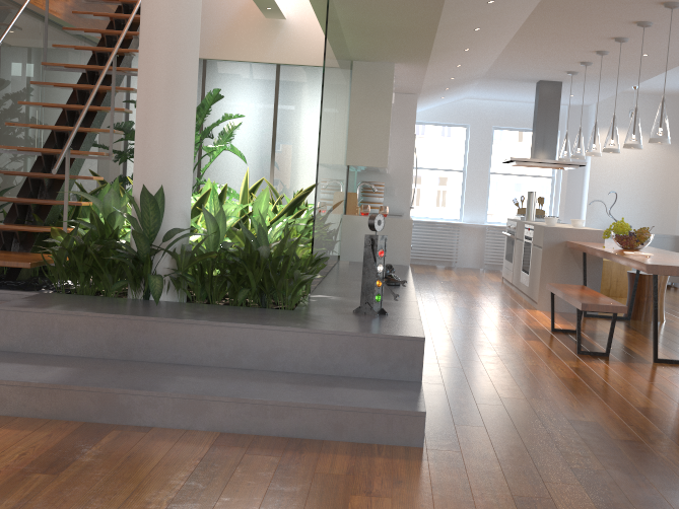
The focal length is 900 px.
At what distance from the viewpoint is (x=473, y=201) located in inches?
535

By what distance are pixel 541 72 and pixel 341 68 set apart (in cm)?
382

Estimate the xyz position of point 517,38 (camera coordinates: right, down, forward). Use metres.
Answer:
(1.61, -1.96, 8.15)

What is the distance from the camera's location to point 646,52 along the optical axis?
838 centimetres

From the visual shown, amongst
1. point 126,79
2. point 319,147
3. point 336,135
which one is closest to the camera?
point 319,147

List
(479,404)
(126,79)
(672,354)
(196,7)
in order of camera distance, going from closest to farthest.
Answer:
1. (479,404)
2. (196,7)
3. (672,354)
4. (126,79)

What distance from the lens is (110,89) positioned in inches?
263

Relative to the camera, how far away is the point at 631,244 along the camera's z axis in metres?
7.63

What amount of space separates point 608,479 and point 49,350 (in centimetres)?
267

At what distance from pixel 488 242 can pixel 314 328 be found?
9.56m

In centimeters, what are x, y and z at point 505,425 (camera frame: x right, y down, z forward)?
(78, 80, 419)

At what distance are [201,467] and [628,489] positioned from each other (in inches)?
62.9

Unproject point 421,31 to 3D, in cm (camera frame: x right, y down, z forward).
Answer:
(62, -167, 677)

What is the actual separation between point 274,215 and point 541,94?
5401 mm

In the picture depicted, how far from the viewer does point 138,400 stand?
379cm

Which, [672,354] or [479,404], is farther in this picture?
[672,354]

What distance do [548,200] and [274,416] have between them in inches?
415

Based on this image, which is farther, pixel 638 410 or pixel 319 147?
pixel 319 147

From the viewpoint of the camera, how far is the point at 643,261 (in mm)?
6118

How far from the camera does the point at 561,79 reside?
1062 centimetres

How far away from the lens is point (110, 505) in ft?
9.40

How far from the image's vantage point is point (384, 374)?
4323 mm

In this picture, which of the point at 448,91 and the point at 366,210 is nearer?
the point at 366,210
